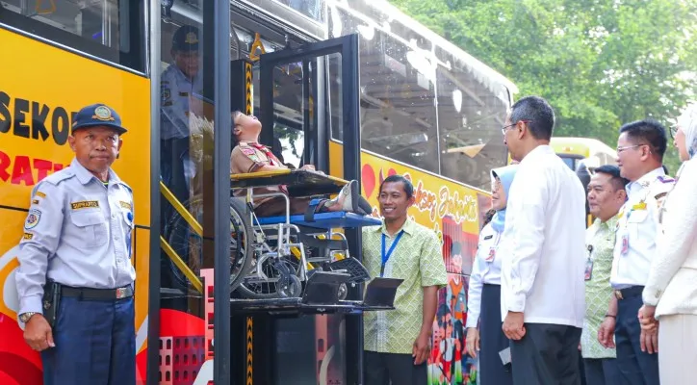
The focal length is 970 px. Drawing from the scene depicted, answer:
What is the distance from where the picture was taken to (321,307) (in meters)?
5.05

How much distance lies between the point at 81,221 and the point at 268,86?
90.9 inches

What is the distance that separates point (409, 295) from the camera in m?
5.90

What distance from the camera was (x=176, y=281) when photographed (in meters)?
4.34

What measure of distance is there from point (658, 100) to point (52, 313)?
2102 cm

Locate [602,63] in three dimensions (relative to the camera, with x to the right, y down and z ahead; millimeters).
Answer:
(5868, -2995, 22375)

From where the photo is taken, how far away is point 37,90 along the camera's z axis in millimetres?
3822

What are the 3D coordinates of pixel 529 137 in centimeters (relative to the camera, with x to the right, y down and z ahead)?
(86, -26, 458)

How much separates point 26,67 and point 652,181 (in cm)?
334

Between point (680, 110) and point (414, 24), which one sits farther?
point (680, 110)

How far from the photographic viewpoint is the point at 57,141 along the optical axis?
394cm

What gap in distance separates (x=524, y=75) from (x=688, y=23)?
176 inches

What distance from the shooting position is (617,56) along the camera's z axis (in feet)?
74.0

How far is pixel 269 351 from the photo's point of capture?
220 inches

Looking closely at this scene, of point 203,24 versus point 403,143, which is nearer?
point 203,24

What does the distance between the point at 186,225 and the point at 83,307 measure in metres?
0.65

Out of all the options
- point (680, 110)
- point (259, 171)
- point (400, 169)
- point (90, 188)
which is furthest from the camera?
point (680, 110)

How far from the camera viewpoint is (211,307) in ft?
14.1

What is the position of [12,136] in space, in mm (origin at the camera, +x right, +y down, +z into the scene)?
(-1280, -215, 3691)

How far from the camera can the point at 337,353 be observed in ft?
19.2

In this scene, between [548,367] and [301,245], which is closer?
[548,367]

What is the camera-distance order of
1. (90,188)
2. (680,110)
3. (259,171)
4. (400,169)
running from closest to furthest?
(90,188)
(259,171)
(400,169)
(680,110)

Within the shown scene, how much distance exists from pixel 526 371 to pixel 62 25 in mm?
2458
